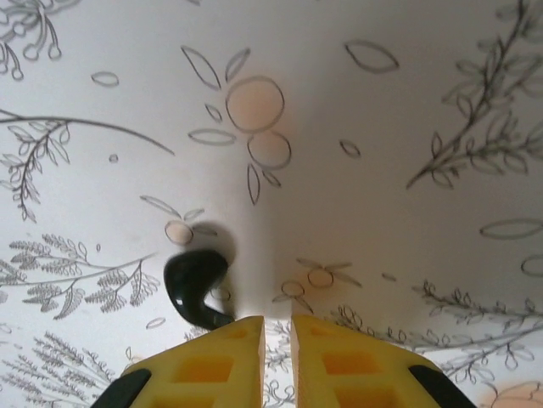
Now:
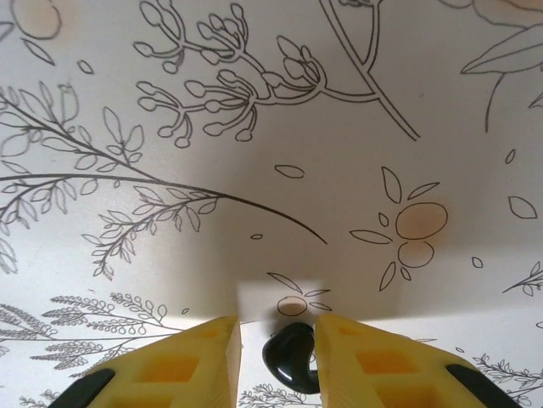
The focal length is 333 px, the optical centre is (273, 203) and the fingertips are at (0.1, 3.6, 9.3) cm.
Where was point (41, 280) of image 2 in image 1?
out of view
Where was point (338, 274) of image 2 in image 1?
[203, 190]
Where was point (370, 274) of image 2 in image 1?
[234, 184]
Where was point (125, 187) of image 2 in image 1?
[3, 129]
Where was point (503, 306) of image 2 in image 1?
[418, 208]
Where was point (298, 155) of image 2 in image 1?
[100, 59]
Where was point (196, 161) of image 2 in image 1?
[35, 90]
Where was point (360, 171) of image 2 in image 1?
[163, 59]
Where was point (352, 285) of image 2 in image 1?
[222, 200]
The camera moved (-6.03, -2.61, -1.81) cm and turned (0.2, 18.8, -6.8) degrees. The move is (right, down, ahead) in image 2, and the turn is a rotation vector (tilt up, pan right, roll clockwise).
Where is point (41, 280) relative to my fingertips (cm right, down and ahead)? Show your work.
In image 1: out of view, so can't triangulate
Depth by eye: about 9.3 cm
Right of the camera = (x - centre x) * depth / focal length = (41 - 273) * 9.3 / 333 = -6.5 cm
Down from the camera = (y - centre y) * depth / focal length = (280 - 203) * 9.3 / 333 = 2.2 cm
Offset = (right, down, depth) - fingertips = (-6.5, 2.2, 9.3) - (0.1, 3.6, 9.3) = (-6.6, -1.4, 0.0) cm
Between the fingers? no
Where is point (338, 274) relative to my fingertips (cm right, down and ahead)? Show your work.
In image 1: (203, 190)
Lens distortion: small
Without the rotation = (203, 190) rotated by (-0.2, -18.8, 6.8) degrees = (78, 173)
Parallax in x = 78 - 338 = -260 px
Pixels from centre = 78 - 273 = -195 px
Depth = (focal length * move right - pixels from centre * move ahead) / parallax = (333 * (-6.03) - (-195) * (-1.81)) / (-260) = (-2007.99 - 352.95) / (-260) = -2360.94 / (-260) = 9.1 cm
Right of the camera = (x - centre x) * depth / focal length = (338 - 273) * 9.1 / 333 = 1.8 cm
Down from the camera = (y - centre y) * depth / focal length = (274 - 203) * 9.1 / 333 = 1.9 cm
Offset = (right, down, depth) - fingertips = (1.8, 1.9, 9.1) - (0.1, 3.6, 9.3) = (1.7, -1.7, -0.2) cm
Between the fingers? maybe
